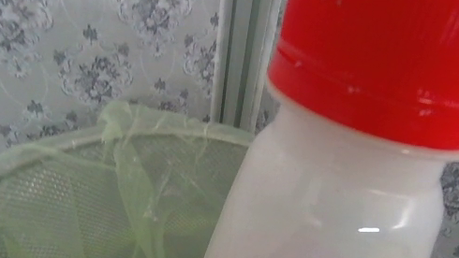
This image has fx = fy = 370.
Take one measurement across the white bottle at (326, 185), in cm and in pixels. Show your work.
Real span ≈ 3.8 cm
Opposite edges: (245, 159), (439, 222)
Apparent span = √((439 - 245)² + (222 - 159)²) = 204 px
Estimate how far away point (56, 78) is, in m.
0.319
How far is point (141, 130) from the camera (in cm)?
22.4
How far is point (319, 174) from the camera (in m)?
0.061
